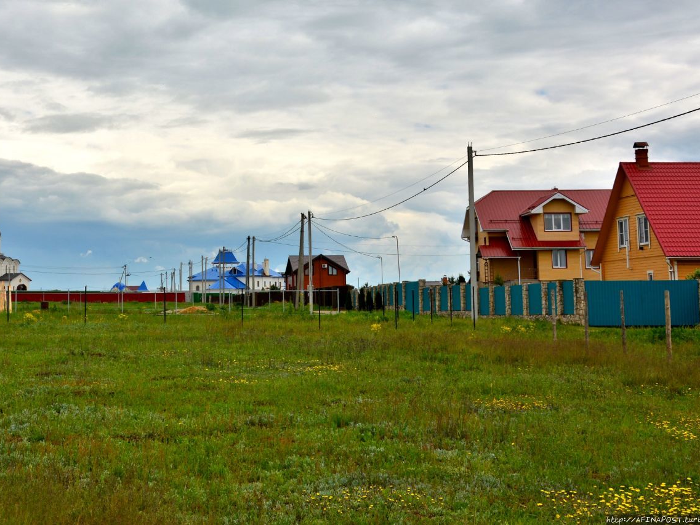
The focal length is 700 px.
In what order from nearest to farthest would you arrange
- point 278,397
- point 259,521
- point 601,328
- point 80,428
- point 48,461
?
point 259,521 < point 48,461 < point 80,428 < point 278,397 < point 601,328

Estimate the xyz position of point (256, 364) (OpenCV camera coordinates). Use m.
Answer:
(-2.46, 2.67, 18.33)

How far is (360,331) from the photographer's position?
28.0 meters

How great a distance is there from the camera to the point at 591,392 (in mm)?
14020

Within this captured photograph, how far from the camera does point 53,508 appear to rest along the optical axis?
6.53m

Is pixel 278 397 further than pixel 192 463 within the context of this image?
Yes

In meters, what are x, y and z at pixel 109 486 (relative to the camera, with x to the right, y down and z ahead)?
(-2.58, 2.41, 7.45)

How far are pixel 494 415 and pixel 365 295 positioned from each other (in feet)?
168

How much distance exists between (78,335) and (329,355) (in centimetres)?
1180

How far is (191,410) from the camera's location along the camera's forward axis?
11968 millimetres

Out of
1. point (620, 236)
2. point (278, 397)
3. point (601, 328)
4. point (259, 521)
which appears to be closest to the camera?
point (259, 521)

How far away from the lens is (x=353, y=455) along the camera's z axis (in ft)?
29.7

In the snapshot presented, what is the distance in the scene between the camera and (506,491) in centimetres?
759

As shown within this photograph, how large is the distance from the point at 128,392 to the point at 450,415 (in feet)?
21.2

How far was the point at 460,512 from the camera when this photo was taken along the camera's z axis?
690 cm

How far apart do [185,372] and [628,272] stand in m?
28.2

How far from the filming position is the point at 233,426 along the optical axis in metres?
10.7

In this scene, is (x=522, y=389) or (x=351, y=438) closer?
(x=351, y=438)

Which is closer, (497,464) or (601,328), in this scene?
(497,464)

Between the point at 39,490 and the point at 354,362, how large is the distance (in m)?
11.9

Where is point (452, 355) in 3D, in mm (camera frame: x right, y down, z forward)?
(2860, 2590, 19493)

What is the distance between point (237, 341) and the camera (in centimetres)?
2424

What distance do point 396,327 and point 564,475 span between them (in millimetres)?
21127
